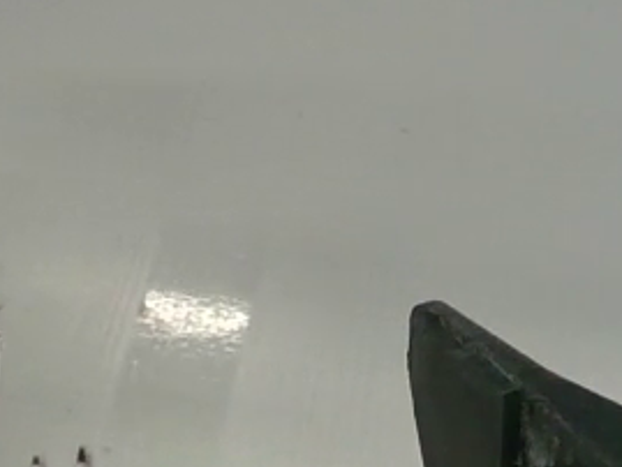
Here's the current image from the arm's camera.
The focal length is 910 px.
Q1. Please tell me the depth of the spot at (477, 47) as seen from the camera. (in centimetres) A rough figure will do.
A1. About 41 cm.

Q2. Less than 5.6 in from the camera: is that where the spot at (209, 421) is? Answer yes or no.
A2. No.

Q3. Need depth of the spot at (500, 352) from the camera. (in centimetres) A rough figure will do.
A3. About 12 cm.

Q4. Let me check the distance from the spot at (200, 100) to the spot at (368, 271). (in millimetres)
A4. About 119 mm.

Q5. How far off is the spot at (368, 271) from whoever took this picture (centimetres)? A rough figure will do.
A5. About 37 cm.

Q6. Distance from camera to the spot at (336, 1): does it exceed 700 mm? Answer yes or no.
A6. No.

